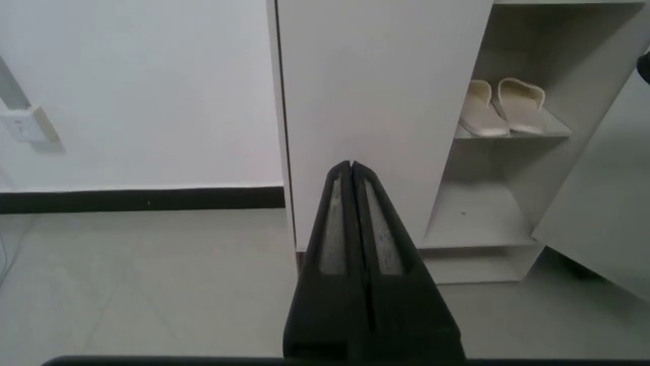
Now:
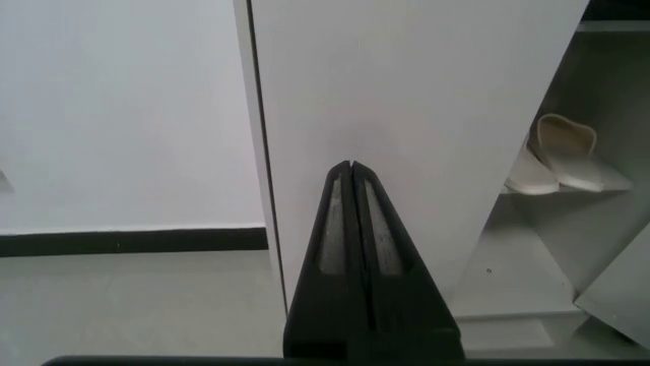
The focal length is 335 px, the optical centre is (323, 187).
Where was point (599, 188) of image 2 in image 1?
[542, 131]
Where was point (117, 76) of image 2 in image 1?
[157, 50]
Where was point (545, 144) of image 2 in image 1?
[504, 102]
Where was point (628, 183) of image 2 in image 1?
[566, 130]
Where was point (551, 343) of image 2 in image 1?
[514, 275]
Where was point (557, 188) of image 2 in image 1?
[507, 132]
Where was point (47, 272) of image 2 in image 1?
[88, 225]
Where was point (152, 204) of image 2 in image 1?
[180, 164]
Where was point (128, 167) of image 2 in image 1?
[161, 130]
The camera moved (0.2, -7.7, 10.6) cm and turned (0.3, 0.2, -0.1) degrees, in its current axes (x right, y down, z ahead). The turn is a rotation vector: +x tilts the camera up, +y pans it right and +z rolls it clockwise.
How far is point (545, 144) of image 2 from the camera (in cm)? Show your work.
In image 1: (504, 102)
Lens distortion: small
With the camera's turn undone = (504, 102) rotated by (-0.3, -0.2, 0.1) degrees = (502, 104)
Parallax in x = 502 − 545 = -43 px
Pixels from centre = 502 − 323 = 179 px
Depth = (focal length × move right − pixels from centre × move ahead) / parallax = (335 × 0.2 − 179 × 10.6) / (-43) = (67 − 1897.4) / (-43) = -1830.4 / (-43) = 42.6 cm
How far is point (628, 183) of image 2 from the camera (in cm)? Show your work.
In image 1: (566, 130)
Lens distortion: small
With the camera's turn undone = (566, 130) rotated by (-0.3, -0.2, 0.1) degrees = (564, 132)
Parallax in x = 564 − 628 = -64 px
Pixels from centre = 564 − 323 = 241 px
Depth = (focal length × move right − pixels from centre × move ahead) / parallax = (335 × 0.2 − 241 × 10.6) / (-64) = (67 − 2554.6) / (-64) = -2487.6 / (-64) = 38.9 cm
